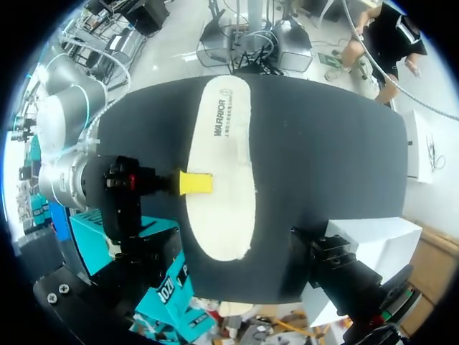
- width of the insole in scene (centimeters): 7.7
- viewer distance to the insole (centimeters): 17.7
